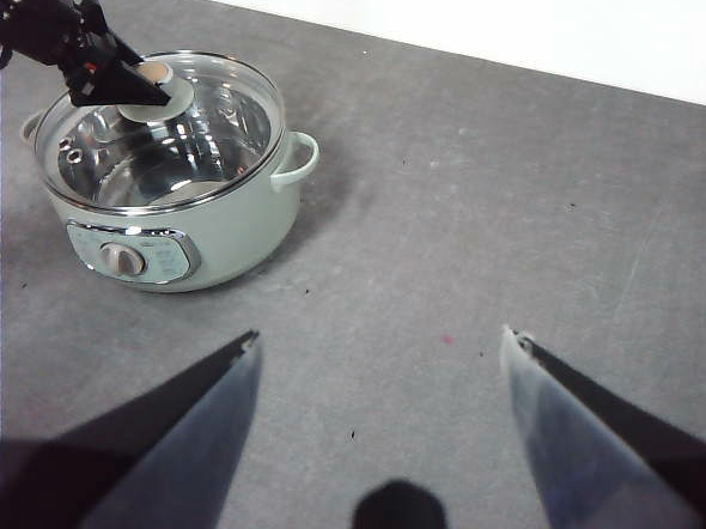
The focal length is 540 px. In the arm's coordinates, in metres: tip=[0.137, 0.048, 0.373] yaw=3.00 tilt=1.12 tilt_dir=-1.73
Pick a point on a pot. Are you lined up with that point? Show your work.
Pot: at (213, 214)
Spot straight below the gripper: below the picture
Error right in the picture ≈ -0.148 m
Error up in the picture ≈ 0.273 m
Picture right, in the arm's axes = (cos(yaw), sin(yaw)) = (cos(3.00), sin(3.00)) = (-0.990, 0.141)
Picture up, in the arm's axes = (-sin(yaw), cos(yaw)) = (-0.141, -0.990)
Move = error right × picture right + error up × picture up = -0.148 × (-0.990, 0.141) + 0.273 × (-0.141, -0.990) = (0.108, -0.291) m
New position = tip + move = (0.137, 0.048) + (0.108, -0.291) = (0.245, -0.243) m
Length of the move = √(0.108² + (-0.291)²) = 0.310 m
Lined up (within 0.02 m)? 0.310 ≥ 0.02, so no
